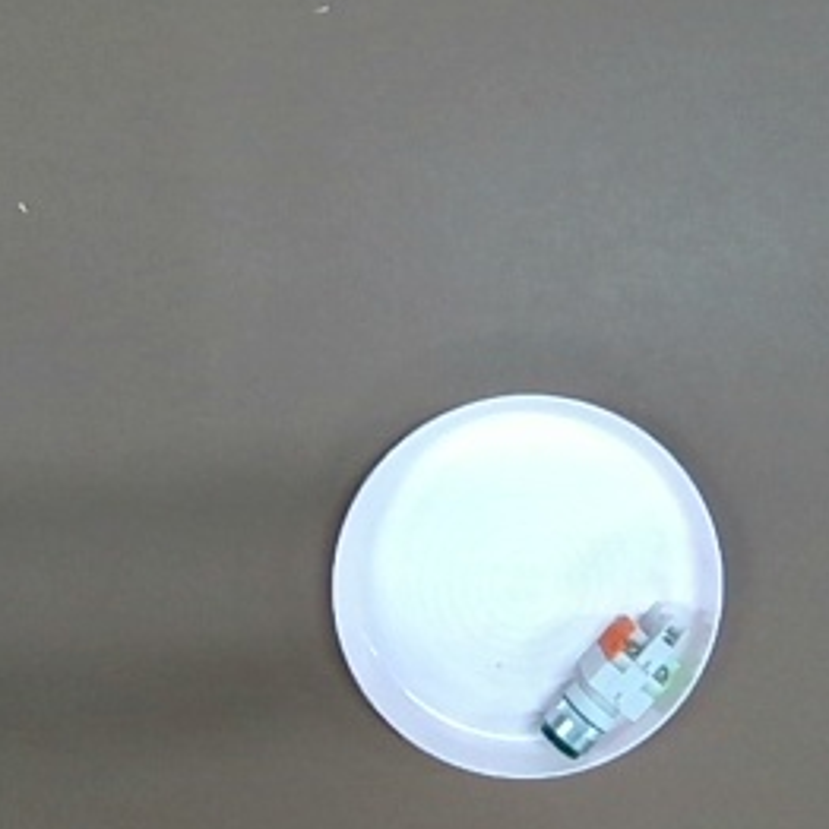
Query: Depth to the plate, please. Roughly is fine.
Result: ~590 millimeters
Query: Looking at the plate, how wide is it? Roughly is fine.
Result: ~185 millimeters
